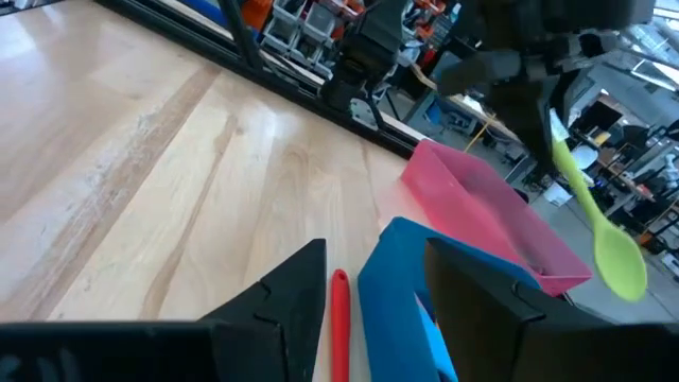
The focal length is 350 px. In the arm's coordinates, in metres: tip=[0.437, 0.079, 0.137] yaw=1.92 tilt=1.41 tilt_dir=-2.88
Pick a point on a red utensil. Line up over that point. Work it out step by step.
Red utensil: pixel (340, 317)
Going straight down, the gripper lands: below the picture
Gap right in the picture ≈ 0.057 m
Gap up in the picture ≈ 0.093 m
Picture right, in the arm's axes = (cos(yaw), sin(yaw)) = (cos(1.92), sin(1.92)) = (-0.342, 0.940)
Picture up, in the arm's axes = (-sin(yaw), cos(yaw)) = (-0.940, -0.342)
Move = gap right × picture right + gap up × picture up = 0.057 × (-0.342, 0.940) + 0.093 × (-0.940, -0.342) = (-0.107, 0.022) m
New position = tip + move = (0.437, 0.079) + (-0.107, 0.022) = (0.330, 0.101) m
Distance to move = √((-0.107)² + 0.022²) = 0.109 m
Lined up already (within 0.02 m)? 0.109 ≥ 0.02, so no
